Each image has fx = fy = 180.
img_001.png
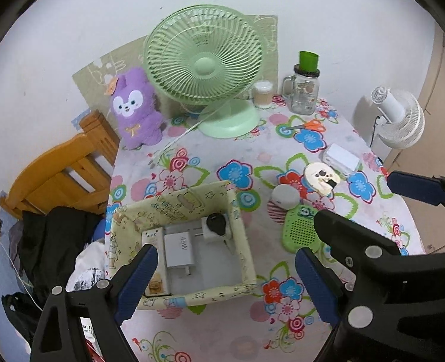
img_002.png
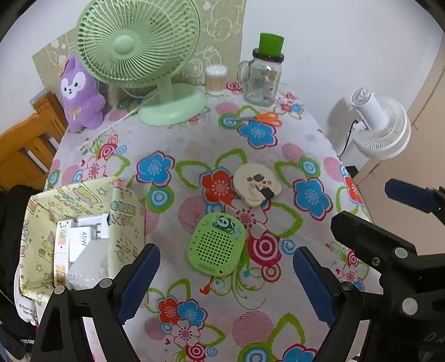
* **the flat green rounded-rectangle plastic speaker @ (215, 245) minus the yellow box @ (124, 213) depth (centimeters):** 5.0
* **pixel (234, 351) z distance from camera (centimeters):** 16.5
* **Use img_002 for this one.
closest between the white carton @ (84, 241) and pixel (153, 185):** white carton @ (84, 241)
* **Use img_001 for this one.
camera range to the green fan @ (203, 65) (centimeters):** 25.6
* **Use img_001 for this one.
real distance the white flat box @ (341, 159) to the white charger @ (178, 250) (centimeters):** 36.6
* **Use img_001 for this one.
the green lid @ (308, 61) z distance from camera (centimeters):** 34.6
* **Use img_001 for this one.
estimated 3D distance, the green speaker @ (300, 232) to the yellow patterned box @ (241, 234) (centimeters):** 13.2
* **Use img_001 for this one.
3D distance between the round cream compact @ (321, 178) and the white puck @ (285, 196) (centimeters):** 10.0
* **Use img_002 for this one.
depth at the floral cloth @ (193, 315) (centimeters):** 19.3
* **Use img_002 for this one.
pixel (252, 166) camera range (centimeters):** 31.6
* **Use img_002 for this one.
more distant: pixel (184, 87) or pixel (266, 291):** pixel (184, 87)
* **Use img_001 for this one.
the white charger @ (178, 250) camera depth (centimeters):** 27.3
